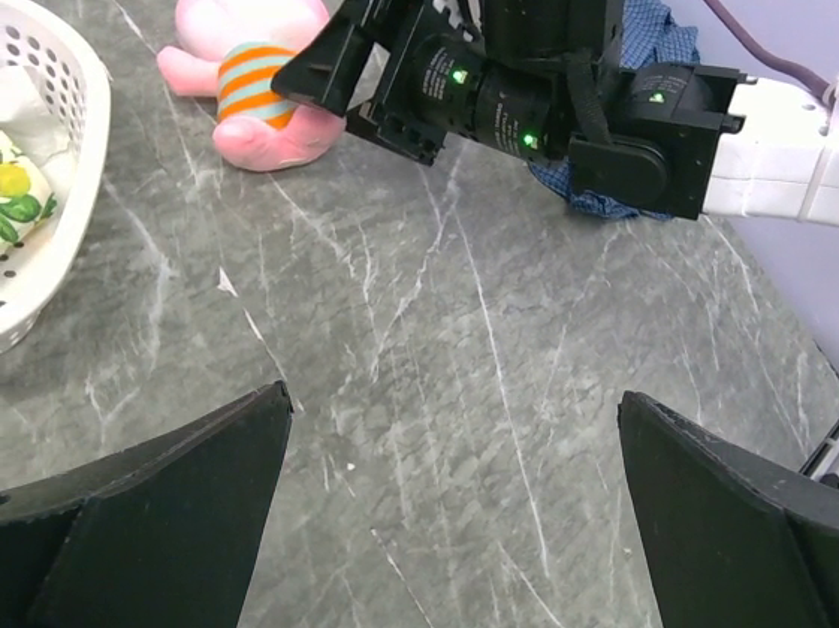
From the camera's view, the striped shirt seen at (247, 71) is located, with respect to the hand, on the left.
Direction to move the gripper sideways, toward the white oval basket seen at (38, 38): left.
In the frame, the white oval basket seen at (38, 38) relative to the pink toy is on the left.
